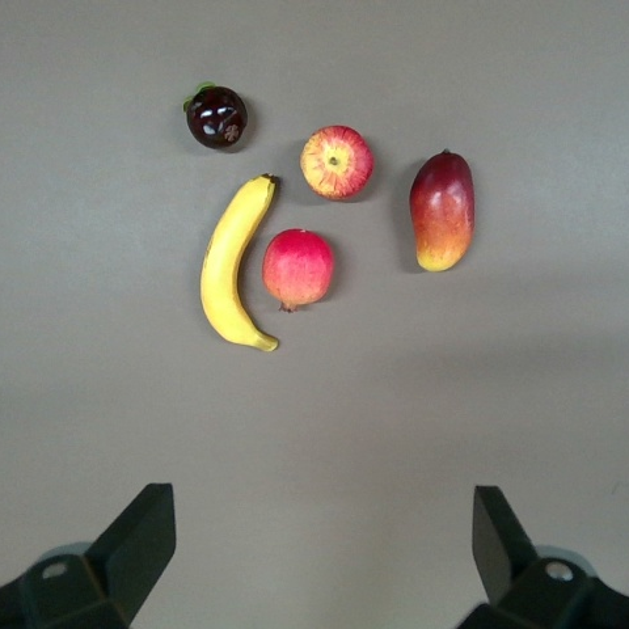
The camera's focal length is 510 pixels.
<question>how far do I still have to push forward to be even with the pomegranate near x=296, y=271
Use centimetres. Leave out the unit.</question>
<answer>35.1</answer>
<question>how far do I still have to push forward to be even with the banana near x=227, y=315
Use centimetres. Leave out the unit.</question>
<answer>38.7</answer>
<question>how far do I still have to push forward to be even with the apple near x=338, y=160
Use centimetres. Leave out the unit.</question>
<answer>34.8</answer>
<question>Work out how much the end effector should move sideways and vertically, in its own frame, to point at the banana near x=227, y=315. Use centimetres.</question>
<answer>12.8 to the left, 3.4 up</answer>
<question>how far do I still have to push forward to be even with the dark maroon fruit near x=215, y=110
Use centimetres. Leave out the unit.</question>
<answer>35.6</answer>
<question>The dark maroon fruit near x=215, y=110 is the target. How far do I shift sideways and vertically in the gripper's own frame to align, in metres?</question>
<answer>0.128 to the left, 0.238 up</answer>
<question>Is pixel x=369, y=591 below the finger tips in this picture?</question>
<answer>Yes</answer>
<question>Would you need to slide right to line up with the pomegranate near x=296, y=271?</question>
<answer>No</answer>
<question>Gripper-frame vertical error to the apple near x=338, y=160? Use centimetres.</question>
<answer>18.8 up</answer>
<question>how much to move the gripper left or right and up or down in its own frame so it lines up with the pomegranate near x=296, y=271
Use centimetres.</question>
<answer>4.9 to the left, 8.0 up</answer>
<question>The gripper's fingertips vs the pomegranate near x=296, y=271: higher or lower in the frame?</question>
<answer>Lower</answer>
